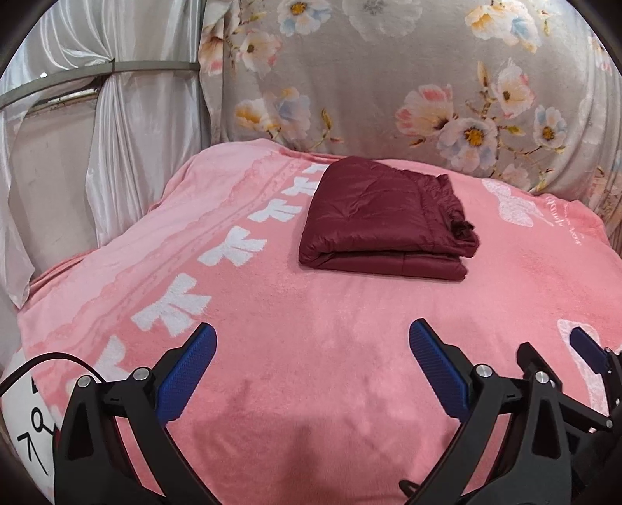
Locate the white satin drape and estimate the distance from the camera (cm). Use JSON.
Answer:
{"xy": [117, 155], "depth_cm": 42.9}

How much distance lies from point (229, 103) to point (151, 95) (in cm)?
29.6

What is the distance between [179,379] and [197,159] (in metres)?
0.79

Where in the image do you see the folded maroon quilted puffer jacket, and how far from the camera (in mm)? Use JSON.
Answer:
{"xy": [383, 225], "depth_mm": 300}

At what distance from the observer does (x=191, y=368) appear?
3.20 inches

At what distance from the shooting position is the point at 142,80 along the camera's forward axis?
408 mm

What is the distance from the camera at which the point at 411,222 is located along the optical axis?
301 millimetres

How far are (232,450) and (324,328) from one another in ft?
0.52

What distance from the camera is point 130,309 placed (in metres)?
0.27

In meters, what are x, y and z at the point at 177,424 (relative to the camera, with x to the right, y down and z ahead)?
(-0.121, 0.155, 0.150)

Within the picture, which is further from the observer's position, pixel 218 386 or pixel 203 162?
pixel 203 162

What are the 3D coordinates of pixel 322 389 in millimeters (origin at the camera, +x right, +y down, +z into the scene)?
(10, 123, 193)

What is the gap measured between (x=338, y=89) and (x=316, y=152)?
0.24 metres

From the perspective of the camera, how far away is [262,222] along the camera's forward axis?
468 mm

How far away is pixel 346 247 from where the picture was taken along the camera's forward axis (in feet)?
1.00

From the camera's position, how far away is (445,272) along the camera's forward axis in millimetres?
288

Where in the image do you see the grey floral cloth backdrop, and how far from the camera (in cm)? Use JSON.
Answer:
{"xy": [389, 89], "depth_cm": 54.4}

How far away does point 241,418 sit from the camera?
167 mm

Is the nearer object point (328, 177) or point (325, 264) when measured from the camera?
point (325, 264)

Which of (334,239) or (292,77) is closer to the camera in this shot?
(334,239)
